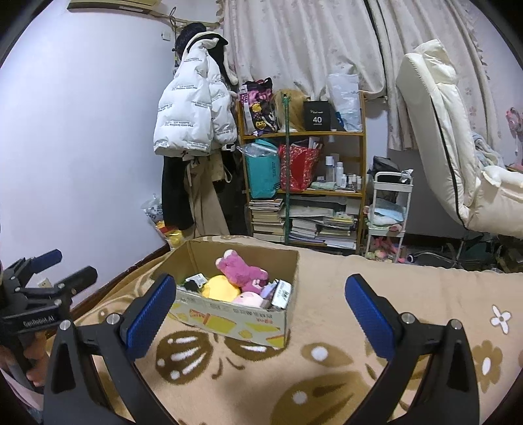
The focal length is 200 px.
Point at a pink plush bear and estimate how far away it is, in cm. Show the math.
Location: (249, 278)
Edges: (233, 284), (246, 264)
Size in the image = √((246 − 233)² + (284 − 264)²) = 24 px
Physical size ≈ 4.5 cm
Depth = focal length × physical size / size in the image = 200 × 4.5 / 24 = 37.5 cm
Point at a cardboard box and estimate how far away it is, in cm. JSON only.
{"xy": [260, 326], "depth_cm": 26.5}
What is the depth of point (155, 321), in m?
0.07
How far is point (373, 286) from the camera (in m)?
0.38
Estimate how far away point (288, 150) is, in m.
1.00
